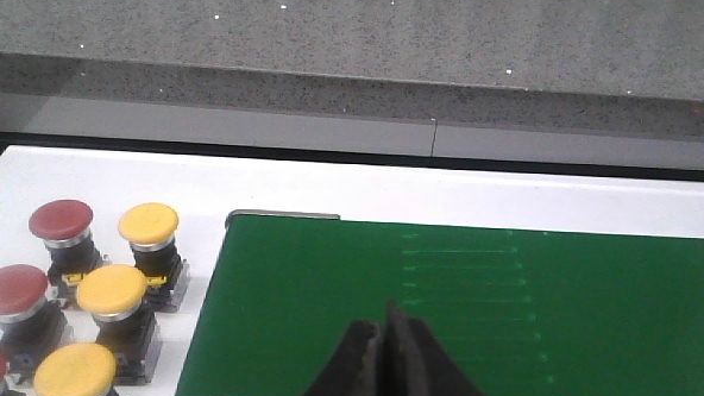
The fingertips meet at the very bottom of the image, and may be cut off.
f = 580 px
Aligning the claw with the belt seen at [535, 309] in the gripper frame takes 10 cm right and 11 cm down.
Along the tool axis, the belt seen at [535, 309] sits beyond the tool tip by 23 cm.
